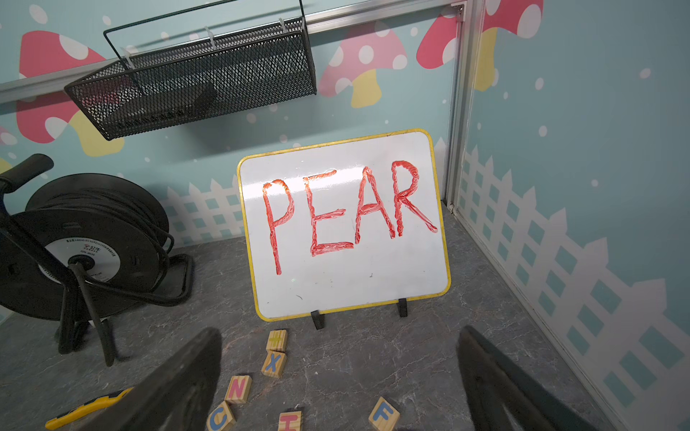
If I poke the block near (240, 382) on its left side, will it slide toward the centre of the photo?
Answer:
yes
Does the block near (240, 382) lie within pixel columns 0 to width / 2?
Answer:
yes
